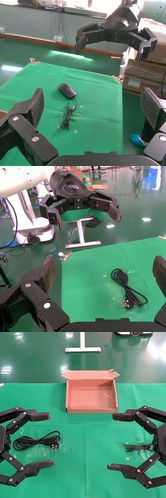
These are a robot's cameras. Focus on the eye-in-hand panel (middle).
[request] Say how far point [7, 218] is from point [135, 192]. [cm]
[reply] 308.5
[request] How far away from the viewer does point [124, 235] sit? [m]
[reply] 2.189
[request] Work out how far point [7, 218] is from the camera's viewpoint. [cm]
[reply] 371.3
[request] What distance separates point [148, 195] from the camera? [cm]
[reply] 322.6
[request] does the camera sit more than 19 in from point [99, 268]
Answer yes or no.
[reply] Yes.
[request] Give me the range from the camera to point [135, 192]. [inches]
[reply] 133.4
